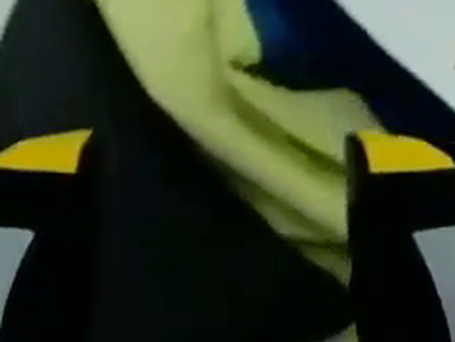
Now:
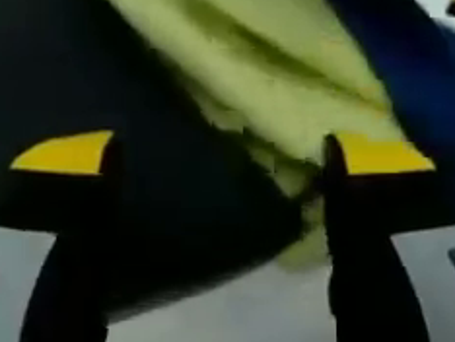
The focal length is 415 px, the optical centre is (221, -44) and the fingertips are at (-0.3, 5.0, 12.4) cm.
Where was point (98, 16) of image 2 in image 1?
[147, 120]
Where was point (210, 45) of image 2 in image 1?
[269, 156]
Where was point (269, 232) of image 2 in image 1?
[322, 320]
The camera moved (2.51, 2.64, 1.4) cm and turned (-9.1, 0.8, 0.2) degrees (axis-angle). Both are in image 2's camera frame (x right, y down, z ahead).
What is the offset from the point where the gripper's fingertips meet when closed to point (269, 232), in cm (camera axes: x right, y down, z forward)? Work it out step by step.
In image 1: (322, 320)
Lens distortion: too large to triangulate
Estimated depth ≈ 13.4 cm
Right of the camera ≈ 1.9 cm
Down from the camera ≈ 10.6 cm
Offset = (right, down, depth) - fingertips = (1.9, 10.6, 13.4) - (-0.3, 5.0, 12.4) = (2.2, 5.6, 1.0) cm
Between the fingers? no
